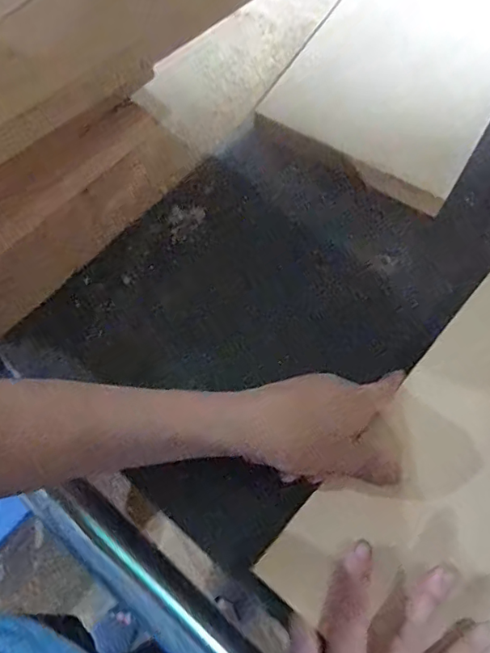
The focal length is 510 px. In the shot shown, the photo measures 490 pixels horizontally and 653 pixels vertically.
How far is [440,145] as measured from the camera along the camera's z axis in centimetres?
49.4

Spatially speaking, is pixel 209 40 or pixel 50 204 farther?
pixel 209 40

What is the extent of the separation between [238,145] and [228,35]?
15.4 centimetres

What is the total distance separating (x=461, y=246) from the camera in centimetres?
43.6

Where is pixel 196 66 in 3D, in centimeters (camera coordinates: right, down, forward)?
(-4.9, -25.9, 53.0)

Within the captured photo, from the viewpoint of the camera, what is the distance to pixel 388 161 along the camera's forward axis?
49.0cm

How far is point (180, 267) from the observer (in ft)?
1.395

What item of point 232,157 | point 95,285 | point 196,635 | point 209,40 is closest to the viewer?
point 196,635

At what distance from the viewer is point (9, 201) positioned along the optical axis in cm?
41.8

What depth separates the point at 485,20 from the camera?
0.547m

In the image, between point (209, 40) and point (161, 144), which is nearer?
point (161, 144)

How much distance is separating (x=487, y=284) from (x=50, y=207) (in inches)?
14.09

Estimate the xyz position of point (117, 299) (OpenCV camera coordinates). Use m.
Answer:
(-0.103, -0.021, 0.411)

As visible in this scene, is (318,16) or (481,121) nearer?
(481,121)

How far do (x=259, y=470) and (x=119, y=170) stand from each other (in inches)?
11.68

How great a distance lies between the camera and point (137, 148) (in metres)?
0.477

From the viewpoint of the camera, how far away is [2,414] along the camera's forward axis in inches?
10.82

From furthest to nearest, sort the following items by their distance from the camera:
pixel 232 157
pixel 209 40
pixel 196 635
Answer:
1. pixel 209 40
2. pixel 232 157
3. pixel 196 635

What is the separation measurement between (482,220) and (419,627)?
32.3 cm

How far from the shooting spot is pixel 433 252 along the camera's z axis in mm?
435

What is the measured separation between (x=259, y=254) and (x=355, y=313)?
92 mm

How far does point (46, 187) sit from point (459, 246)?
1.136 feet

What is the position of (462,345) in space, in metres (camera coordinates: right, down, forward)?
(0.156, 0.015, 0.375)
